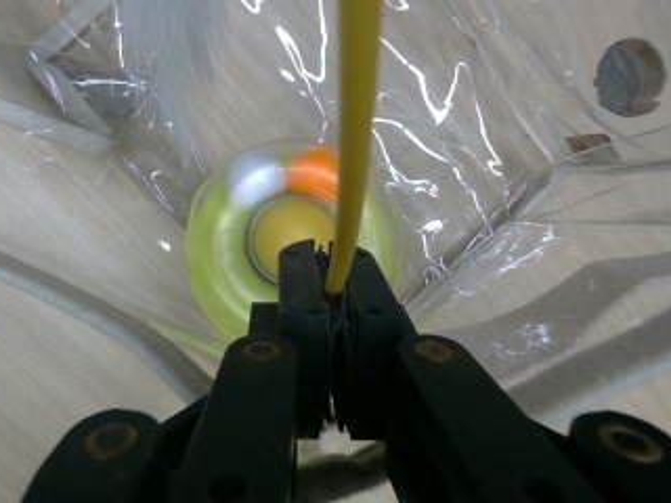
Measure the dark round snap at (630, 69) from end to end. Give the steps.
Real span ≈ 4.6 cm
Edge pixels: (630, 38), (630, 116)
Span in pixels = 116 − 38 = 78 px
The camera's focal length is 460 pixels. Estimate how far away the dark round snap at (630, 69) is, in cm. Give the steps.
Depth = focal length × real span ÷ span in pixels = 460 × 4.6 ÷ 78 = 27.1 cm
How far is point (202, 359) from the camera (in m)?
0.262
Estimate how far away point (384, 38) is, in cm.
25.3
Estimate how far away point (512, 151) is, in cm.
27.3
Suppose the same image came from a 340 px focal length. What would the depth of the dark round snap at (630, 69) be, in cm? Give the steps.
Depth = focal length × real span ÷ span in pixels = 340 × 4.6 ÷ 78 = 20.1 cm
